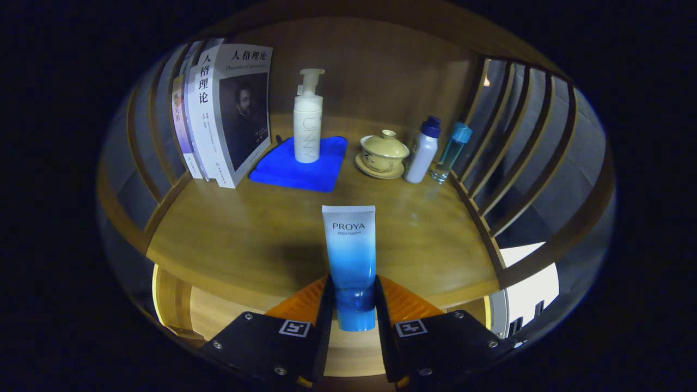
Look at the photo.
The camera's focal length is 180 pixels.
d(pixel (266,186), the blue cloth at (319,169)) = 0.087 m.
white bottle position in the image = (422,152)
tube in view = Yes.
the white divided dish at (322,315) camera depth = No white divided dish visible.
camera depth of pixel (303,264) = 0.172 m.
